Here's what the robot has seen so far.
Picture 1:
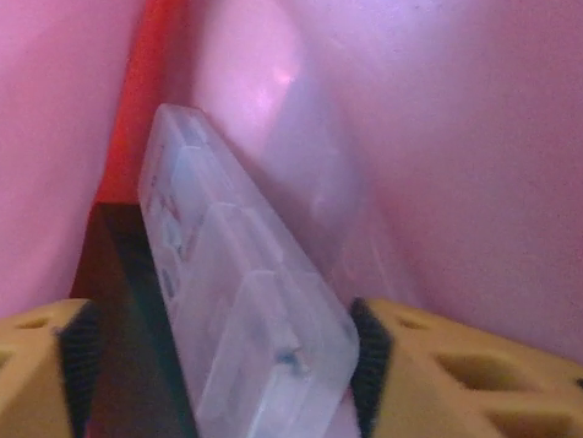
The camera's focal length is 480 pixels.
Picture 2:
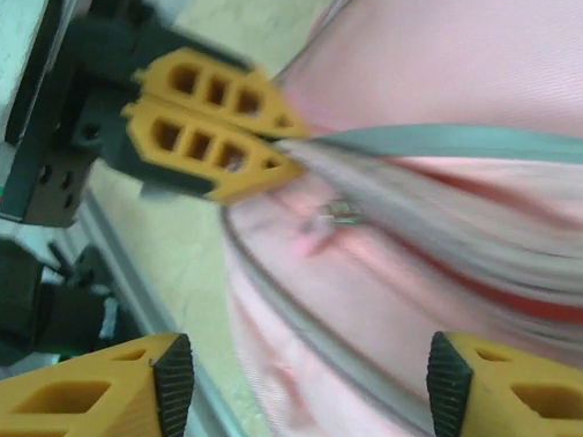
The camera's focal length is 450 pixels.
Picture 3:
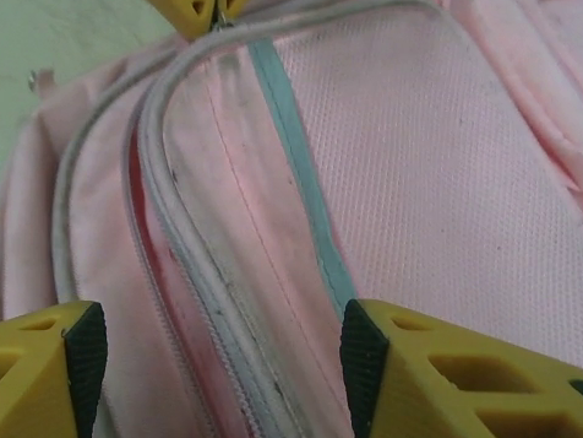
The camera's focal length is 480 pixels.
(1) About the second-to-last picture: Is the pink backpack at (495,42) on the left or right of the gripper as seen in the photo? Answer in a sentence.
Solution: The side of the gripper that the pink backpack at (495,42) is on is the right.
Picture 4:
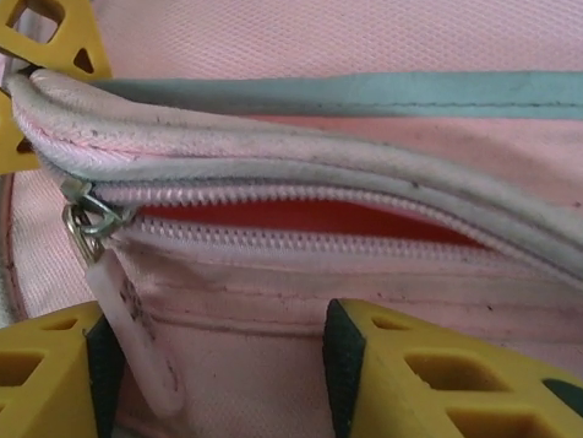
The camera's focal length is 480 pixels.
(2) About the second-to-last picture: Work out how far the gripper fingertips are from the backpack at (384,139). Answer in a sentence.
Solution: The distance separating the backpack at (384,139) from the fingertips is 10.4 centimetres.
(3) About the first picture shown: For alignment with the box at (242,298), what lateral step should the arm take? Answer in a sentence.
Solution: Relative to the jaws, the side-to-side position of the box at (242,298) is 0.2 centimetres right.
